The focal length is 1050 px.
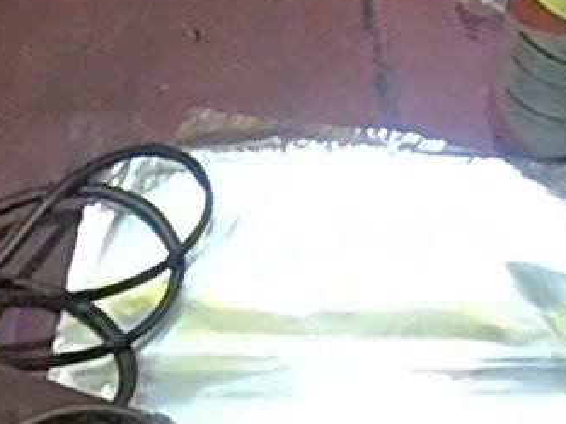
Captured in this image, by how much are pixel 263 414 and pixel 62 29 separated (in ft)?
1.141

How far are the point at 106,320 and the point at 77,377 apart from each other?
1.46 inches

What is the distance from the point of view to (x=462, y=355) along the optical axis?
61.2cm

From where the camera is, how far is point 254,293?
685 millimetres

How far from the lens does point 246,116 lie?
28.49 inches

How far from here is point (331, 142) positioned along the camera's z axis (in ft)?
2.293

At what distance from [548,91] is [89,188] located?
0.294 m

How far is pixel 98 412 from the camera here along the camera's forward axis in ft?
1.817

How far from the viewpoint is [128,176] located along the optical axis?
0.696 meters

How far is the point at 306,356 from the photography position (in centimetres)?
63.1

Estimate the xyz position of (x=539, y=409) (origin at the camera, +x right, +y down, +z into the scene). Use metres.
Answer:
(0.149, 0.115, 0.600)

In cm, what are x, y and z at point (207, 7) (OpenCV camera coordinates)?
(-5.6, -15.4, 79.2)

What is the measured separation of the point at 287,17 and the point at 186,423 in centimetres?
31.6

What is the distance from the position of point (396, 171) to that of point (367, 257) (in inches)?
2.38

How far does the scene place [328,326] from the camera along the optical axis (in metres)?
0.636

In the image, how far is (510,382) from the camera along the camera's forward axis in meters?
0.604

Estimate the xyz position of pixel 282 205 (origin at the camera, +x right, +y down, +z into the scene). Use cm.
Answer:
(0.0, -0.5, 69.3)

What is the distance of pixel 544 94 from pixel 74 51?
353 mm
